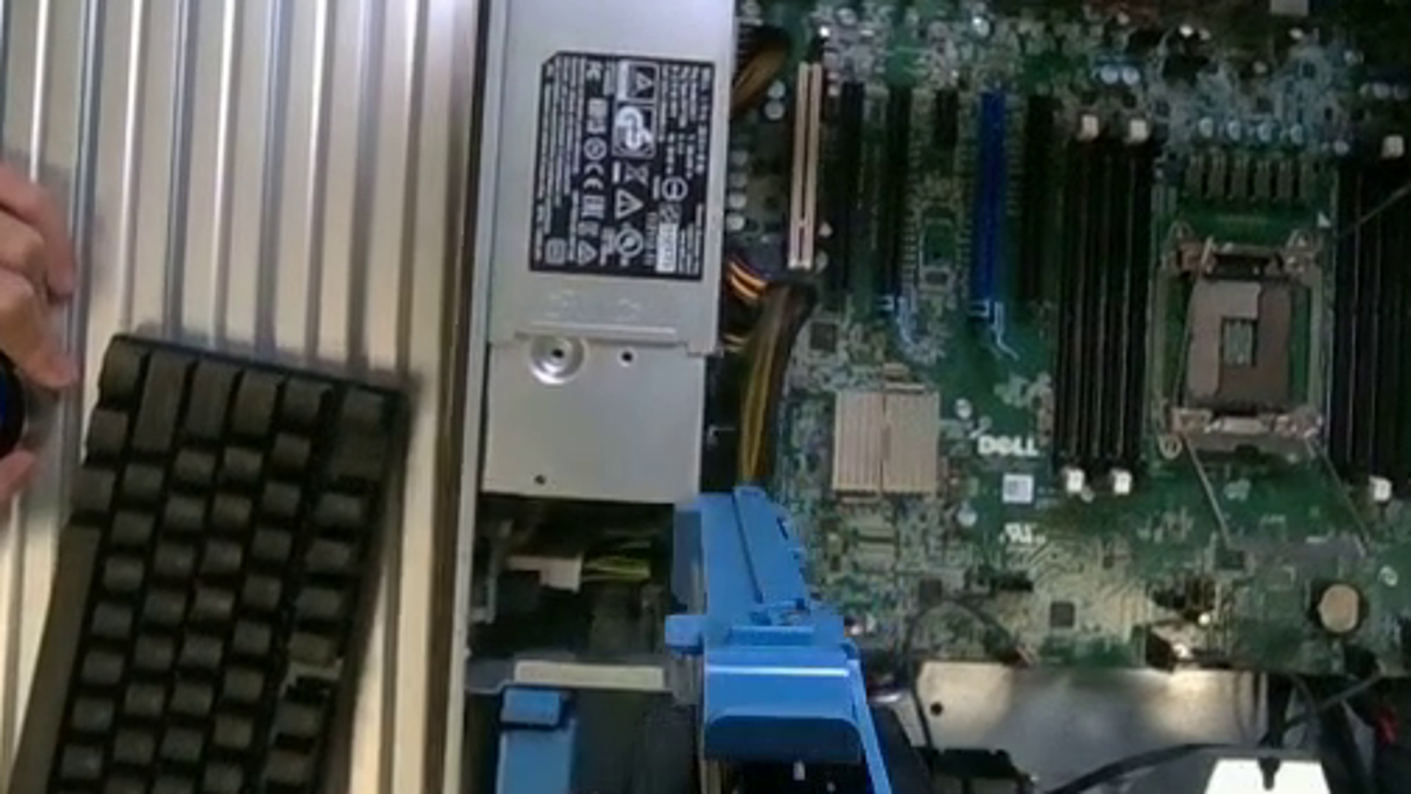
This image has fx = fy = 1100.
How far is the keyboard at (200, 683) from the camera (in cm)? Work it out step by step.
True size ≈ 11.9 cm
Edge pixels: (48, 649), (335, 713)
Size in the image = √((335 − 48)² + (713 − 649)²) = 294 px
Distance from the camera = focal length × true size / size in the image = 1100 × 11.9 / 294 = 44.5 cm
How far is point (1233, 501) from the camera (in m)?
0.479
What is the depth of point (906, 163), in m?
0.470
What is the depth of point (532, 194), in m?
0.319
